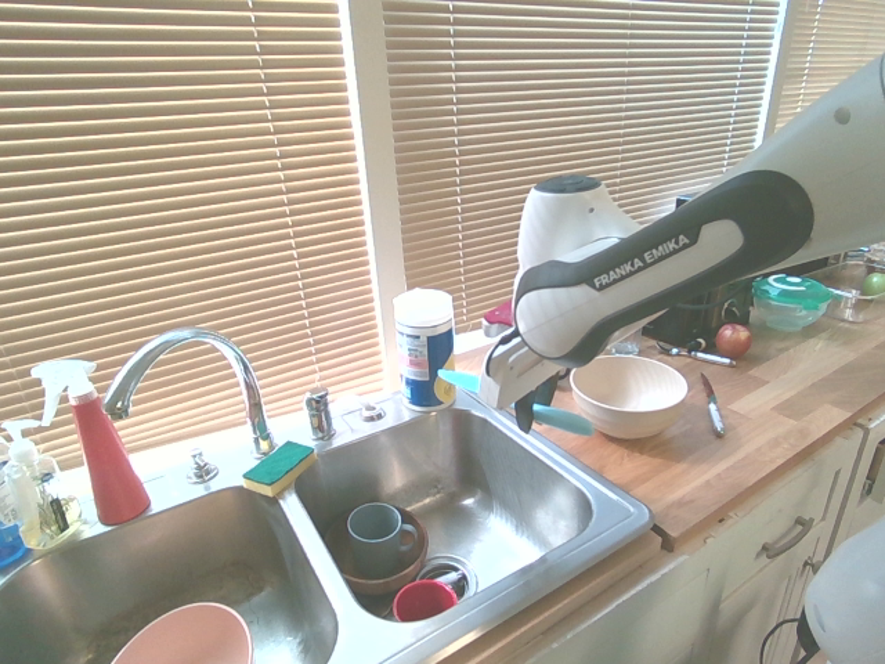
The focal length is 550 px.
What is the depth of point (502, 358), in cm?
62.8
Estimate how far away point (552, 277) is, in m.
0.490
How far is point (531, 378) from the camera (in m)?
0.676
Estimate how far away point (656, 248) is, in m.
0.413
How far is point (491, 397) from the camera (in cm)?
64.9
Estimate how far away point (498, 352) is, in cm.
62.5
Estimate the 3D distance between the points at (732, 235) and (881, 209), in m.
0.084
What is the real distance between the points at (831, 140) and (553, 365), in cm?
40.6
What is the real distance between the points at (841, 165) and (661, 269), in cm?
12.4
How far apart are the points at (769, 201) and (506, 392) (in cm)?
35.5
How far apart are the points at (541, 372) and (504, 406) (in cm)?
7.0
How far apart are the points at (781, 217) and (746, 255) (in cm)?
3.2
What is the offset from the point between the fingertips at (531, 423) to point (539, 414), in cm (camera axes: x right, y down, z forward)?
1.0, -1.5, -0.8
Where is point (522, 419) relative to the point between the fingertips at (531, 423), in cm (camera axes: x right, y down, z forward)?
-1.7, -0.9, -2.0
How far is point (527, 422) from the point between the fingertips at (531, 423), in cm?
3.0
